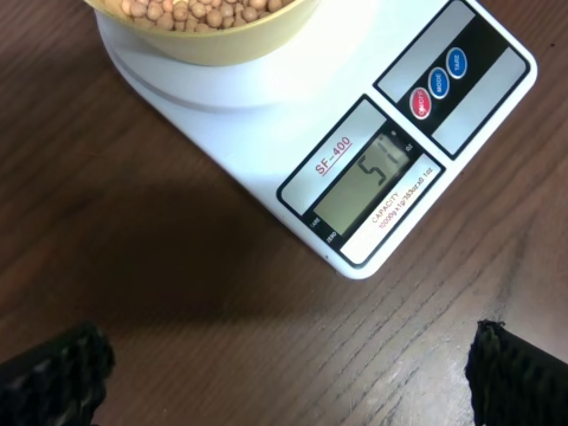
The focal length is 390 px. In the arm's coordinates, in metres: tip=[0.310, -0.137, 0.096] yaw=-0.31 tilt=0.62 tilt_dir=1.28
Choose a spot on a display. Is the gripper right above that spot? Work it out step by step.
Display: at (382, 160)
Spot straight below the gripper: (294, 315)
Gap right in the image ≈ 0.042 m
Gap up in the image ≈ 0.072 m
Image right, in the arm's axes = (cos(yaw), sin(yaw)) = (cos(-0.31), sin(-0.31)) = (0.952, -0.305)
Image up, in the arm's axes = (-sin(yaw), cos(yaw)) = (0.305, 0.952)
Move = gap right · image right + gap up · image up = 0.042 · (0.952, -0.305) + 0.072 · (0.305, 0.952) = (0.062, 0.056) m
Goal = tip + move = (0.310, -0.137) + (0.062, 0.056) = (0.372, -0.081) m
Length of the move = √(0.062² + 0.056²) = 0.084 m
Lined up (within 0.02 m)? 0.084 ≥ 0.02, so no
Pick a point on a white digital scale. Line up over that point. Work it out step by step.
White digital scale: at (346, 123)
Spot straight below the gripper: (294, 315)
Gap right in the image ≈ 0.025 m
Gap up in the image ≈ 0.090 m
Image right, in the arm's axes = (cos(yaw), sin(yaw)) = (cos(-0.31), sin(-0.31)) = (0.952, -0.305)
Image up, in the arm's axes = (-sin(yaw), cos(yaw)) = (0.305, 0.952)
Move = gap right · image right + gap up · image up = 0.025 · (0.952, -0.305) + 0.090 · (0.305, 0.952) = (0.051, 0.078) m
Goal = tip + move = (0.310, -0.137) + (0.051, 0.078) = (0.361, -0.059) m
Length of the move = √(0.051² + 0.078²) = 0.093 m
Lined up before moving (within 0.02 m)? 0.093 ≥ 0.02, so no
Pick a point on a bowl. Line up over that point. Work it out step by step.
Bowl: at (231, 46)
Spot straight below the gripper: (294, 315)
Gap right in the image ≈ -0.023 m
Gap up in the image ≈ 0.103 m
Image right, in the arm's axes = (cos(yaw), sin(yaw)) = (cos(-0.31), sin(-0.31)) = (0.952, -0.305)
Image up, in the arm's axes = (-sin(yaw), cos(yaw)) = (0.305, 0.952)
Move = gap right · image right + gap up · image up = -0.023 · (0.952, -0.305) + 0.103 · (0.305, 0.952) = (0.010, 0.105) m
Goal = tip + move = (0.310, -0.137) + (0.010, 0.105) = (0.320, -0.032) m
Length of the move = √(0.010² + 0.105²) = 0.105 m
Lined up before moving (within 0.02 m)? 0.105 ≥ 0.02, so no
